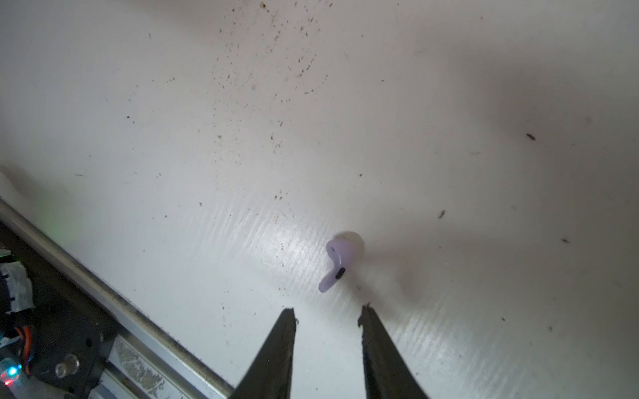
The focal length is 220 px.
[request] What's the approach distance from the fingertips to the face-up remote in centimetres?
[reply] Face-up remote not found
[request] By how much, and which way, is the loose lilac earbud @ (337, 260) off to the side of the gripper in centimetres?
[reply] 0.7 centimetres to the right
